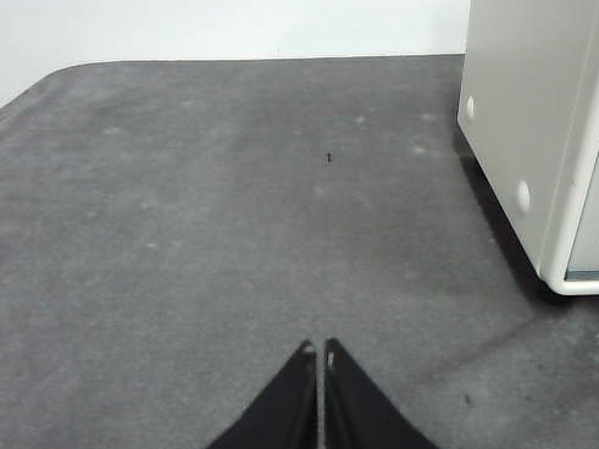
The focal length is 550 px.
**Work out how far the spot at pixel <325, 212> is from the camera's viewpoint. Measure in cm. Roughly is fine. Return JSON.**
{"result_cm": 39}

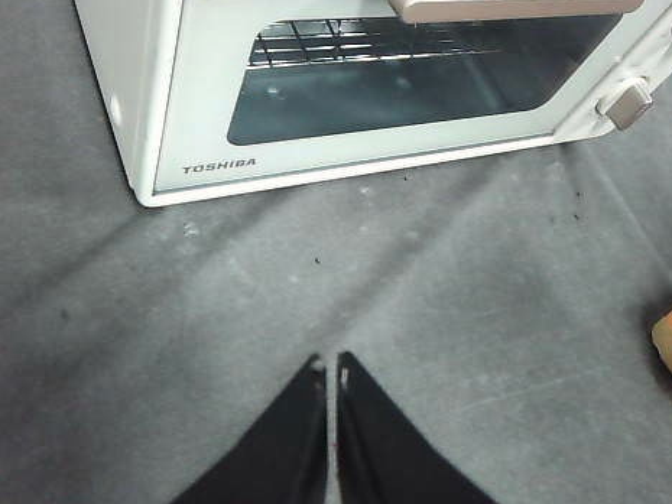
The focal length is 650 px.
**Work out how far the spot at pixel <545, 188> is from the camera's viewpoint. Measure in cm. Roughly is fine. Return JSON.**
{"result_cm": 50}

